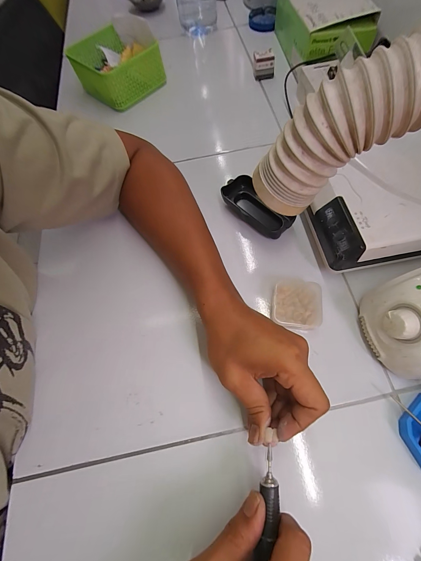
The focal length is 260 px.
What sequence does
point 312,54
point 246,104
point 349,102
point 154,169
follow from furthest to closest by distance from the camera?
point 246,104
point 312,54
point 154,169
point 349,102

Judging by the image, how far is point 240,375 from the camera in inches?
8.85

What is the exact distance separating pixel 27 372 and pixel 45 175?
20.3cm

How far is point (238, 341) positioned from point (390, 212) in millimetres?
219

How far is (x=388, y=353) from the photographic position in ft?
0.794

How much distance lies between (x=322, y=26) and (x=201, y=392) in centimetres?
58.6

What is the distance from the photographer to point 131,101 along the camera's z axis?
511mm

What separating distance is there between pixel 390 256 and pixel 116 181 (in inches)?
13.15

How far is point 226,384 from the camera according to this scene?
0.229 metres

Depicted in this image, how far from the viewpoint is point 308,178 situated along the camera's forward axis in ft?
0.681

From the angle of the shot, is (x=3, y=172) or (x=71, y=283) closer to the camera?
(x=3, y=172)

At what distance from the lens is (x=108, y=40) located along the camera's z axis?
536 millimetres

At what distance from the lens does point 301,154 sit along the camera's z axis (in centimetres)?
19.7

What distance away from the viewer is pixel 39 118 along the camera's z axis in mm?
263

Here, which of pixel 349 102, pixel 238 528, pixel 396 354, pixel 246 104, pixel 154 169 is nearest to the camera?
pixel 349 102

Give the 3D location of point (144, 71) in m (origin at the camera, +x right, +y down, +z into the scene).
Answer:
(-0.118, -0.386, 0.500)

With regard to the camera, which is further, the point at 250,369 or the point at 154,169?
the point at 154,169

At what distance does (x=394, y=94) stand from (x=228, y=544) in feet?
1.075

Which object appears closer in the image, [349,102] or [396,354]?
[349,102]

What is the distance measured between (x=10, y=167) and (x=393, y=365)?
40.3cm

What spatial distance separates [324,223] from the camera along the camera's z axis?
0.294 meters

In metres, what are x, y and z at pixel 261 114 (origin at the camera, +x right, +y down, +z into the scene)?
(0.175, -0.543, 0.850)

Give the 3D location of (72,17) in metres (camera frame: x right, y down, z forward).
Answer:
(-0.455, -0.883, 0.934)
